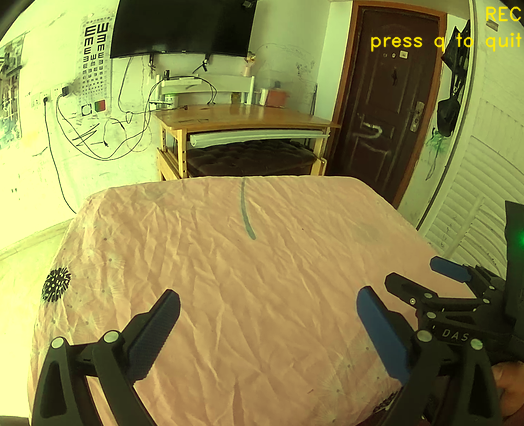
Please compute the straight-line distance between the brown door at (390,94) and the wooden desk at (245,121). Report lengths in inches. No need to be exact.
53 in
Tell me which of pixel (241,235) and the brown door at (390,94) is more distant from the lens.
the brown door at (390,94)
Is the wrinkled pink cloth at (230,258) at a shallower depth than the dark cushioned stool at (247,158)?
yes
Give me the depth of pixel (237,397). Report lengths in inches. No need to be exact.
4 in
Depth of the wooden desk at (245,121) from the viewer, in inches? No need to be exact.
41 in
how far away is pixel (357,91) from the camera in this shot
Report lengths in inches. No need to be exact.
66 in
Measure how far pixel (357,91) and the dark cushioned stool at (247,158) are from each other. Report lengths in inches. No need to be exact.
53 in
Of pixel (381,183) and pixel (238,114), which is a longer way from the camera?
pixel (381,183)
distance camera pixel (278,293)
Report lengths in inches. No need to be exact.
8 in
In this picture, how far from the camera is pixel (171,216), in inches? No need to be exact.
11 in
